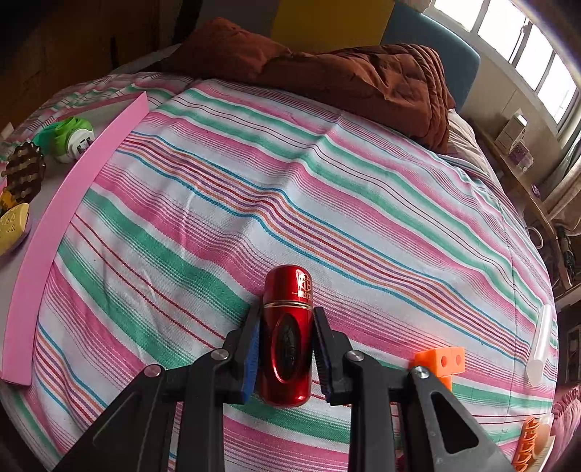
**Question:** I'd like to know how much farther the point at (413, 240) is than the point at (386, 378) from where the camera is. Round it. Answer in a sentence.
**Answer:** Compared with the point at (386, 378), the point at (413, 240) is farther from the lens by 4 in.

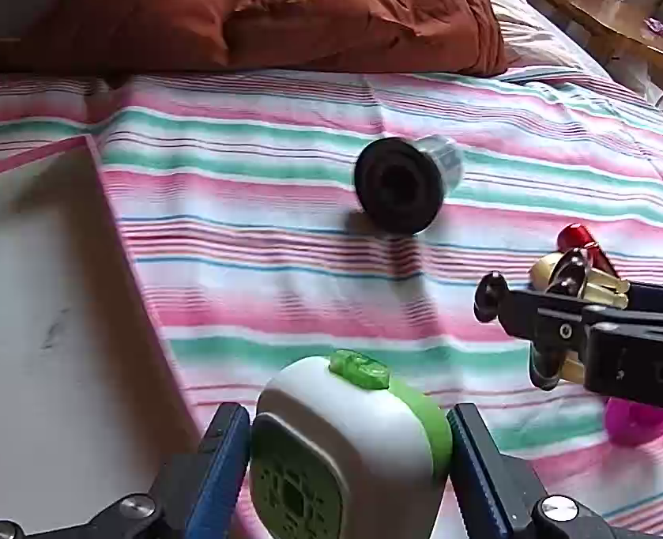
**Question:** I'd like to know how much farther the point at (201, 273) is than the point at (108, 527) from where the camera is. Round it. Answer in a sentence.
**Answer:** Compared with the point at (108, 527), the point at (201, 273) is farther from the lens by 7 in.

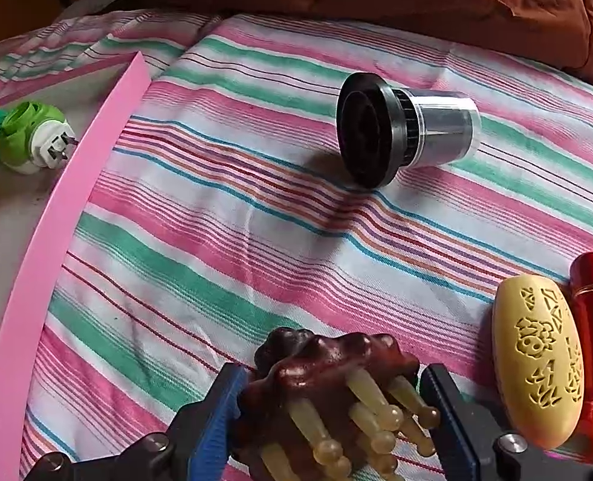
**Question:** I'd like to know how much farther the point at (173, 275) is than the point at (318, 411) from where the camera is. Round it. Answer in a sentence.
**Answer:** Compared with the point at (318, 411), the point at (173, 275) is farther from the lens by 3 in.

